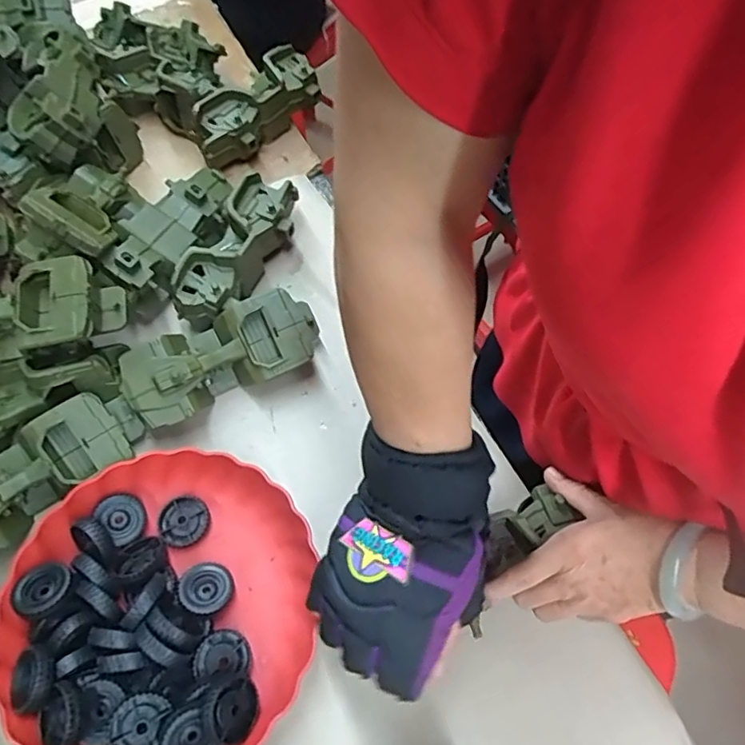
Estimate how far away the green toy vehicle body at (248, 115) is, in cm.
72.2
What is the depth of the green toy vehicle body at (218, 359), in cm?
55.8
